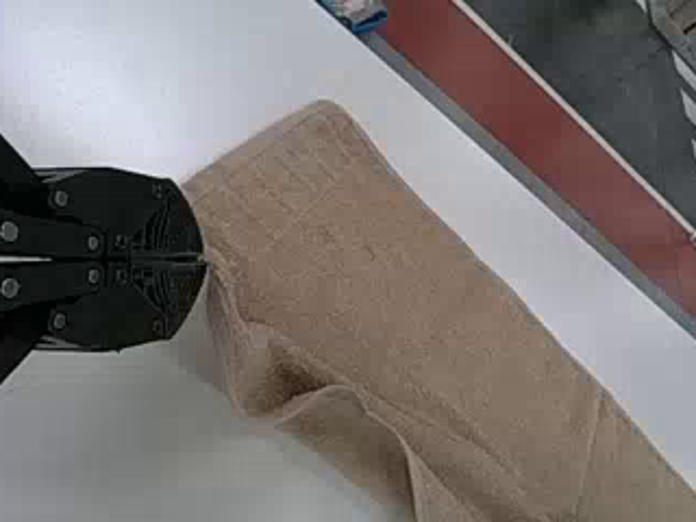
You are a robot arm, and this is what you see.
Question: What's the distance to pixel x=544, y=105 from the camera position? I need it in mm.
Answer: 2737 mm

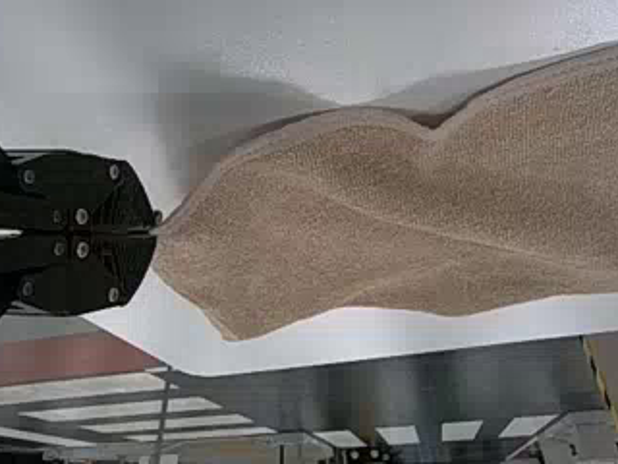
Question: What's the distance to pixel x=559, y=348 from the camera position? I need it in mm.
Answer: 3258 mm

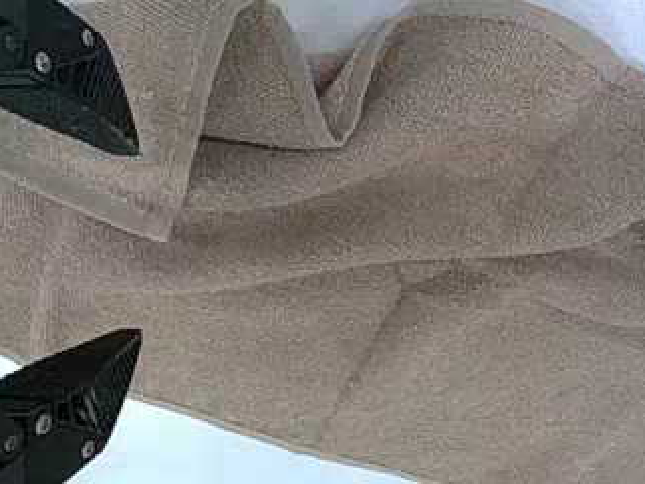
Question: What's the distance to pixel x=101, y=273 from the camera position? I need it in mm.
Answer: 251 mm

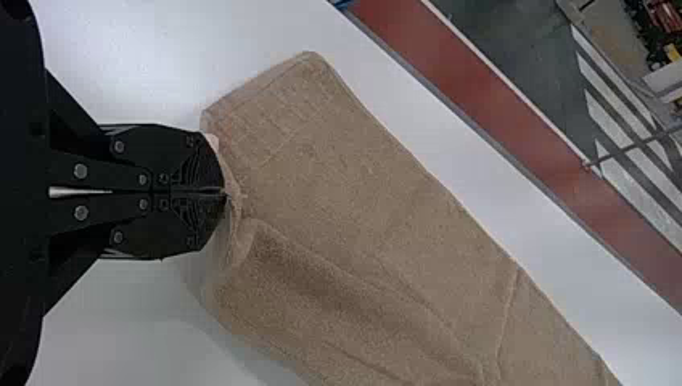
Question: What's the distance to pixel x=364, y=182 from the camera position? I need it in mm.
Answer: 393 mm

